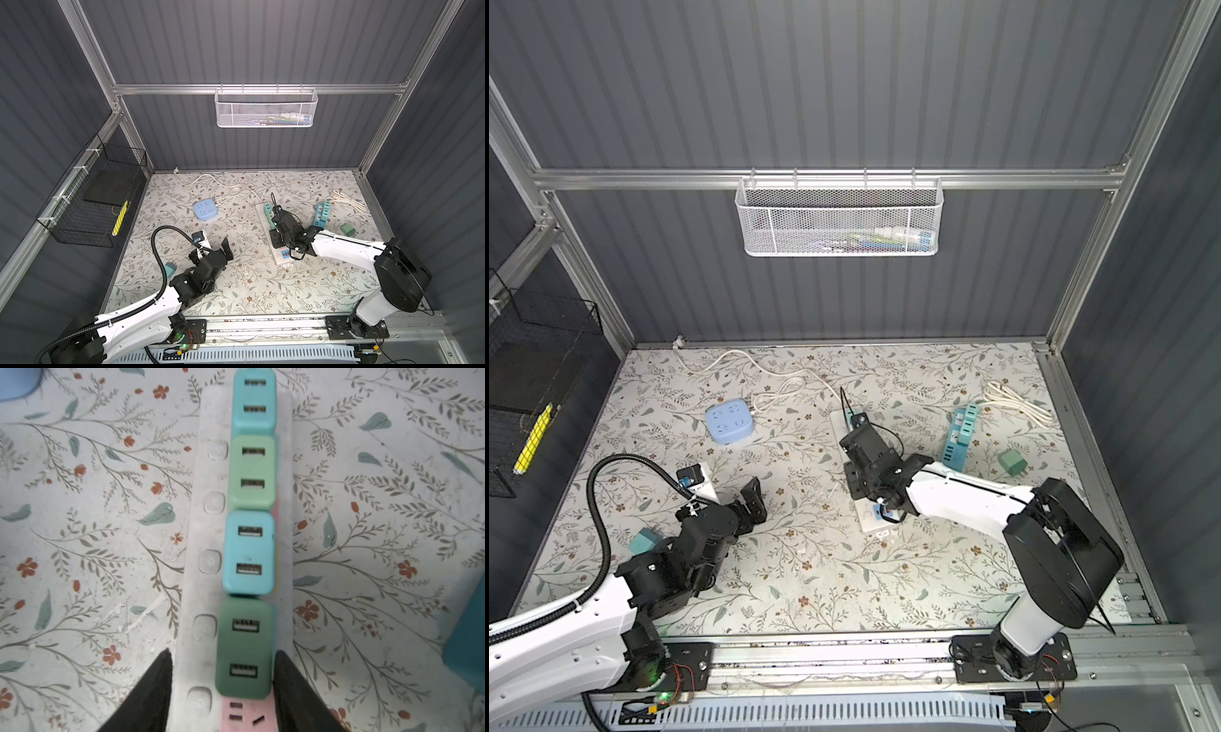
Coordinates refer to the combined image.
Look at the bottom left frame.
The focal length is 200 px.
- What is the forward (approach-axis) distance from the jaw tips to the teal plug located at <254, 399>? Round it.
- 8 cm
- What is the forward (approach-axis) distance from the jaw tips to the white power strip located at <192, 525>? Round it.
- 8 cm
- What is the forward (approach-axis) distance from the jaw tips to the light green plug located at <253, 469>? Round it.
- 5 cm
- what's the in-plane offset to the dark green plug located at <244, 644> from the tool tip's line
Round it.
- Right by 1 cm and up by 1 cm
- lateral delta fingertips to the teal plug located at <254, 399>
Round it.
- Right by 2 cm
